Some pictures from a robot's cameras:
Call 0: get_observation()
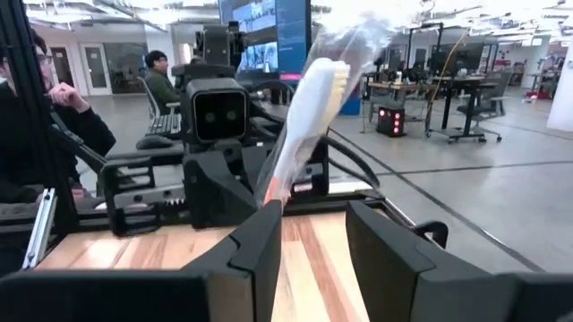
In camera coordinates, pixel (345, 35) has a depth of eleven centimetres.
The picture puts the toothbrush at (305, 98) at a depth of eleven centimetres.
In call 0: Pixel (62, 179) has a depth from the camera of sixty centimetres.
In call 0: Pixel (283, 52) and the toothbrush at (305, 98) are ninety-six centimetres apart.
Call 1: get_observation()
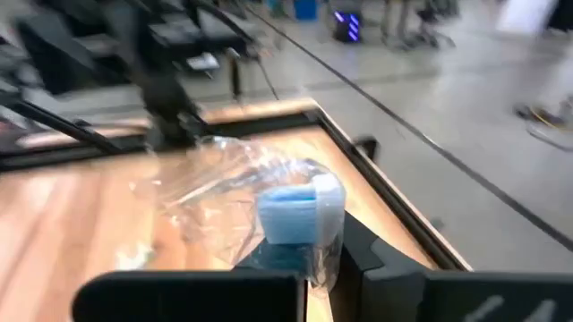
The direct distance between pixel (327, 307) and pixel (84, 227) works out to forty-one centimetres.
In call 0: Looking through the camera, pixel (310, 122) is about eleven centimetres away.
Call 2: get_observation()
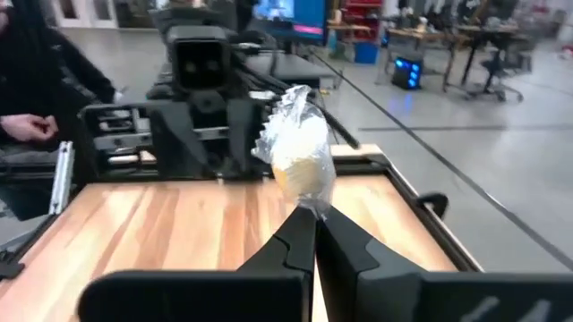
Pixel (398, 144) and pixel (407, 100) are one hundred fifty-three centimetres apart.
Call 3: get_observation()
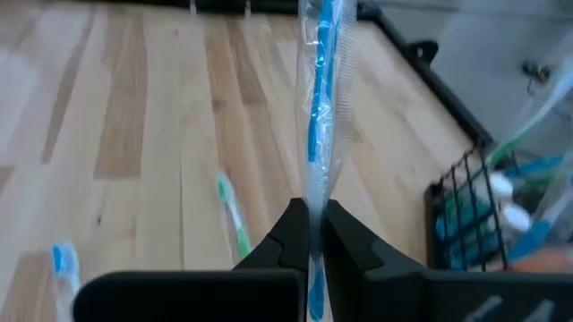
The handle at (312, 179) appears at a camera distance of ten centimetres.
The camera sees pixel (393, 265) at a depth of six centimetres.
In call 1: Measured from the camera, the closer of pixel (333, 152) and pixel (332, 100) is pixel (333, 152).
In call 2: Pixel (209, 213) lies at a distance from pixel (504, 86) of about five hundred fifty-two centimetres.
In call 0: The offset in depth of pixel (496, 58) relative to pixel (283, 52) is three hundred ninety-five centimetres.
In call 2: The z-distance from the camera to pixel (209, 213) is fifty-nine centimetres.
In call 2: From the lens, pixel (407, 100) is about four hundred fourteen centimetres away.
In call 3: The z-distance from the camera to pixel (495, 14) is three hundred sixty-one centimetres.
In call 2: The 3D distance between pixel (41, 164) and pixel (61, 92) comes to twenty-three centimetres.
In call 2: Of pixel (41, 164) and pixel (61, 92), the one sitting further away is pixel (41, 164).
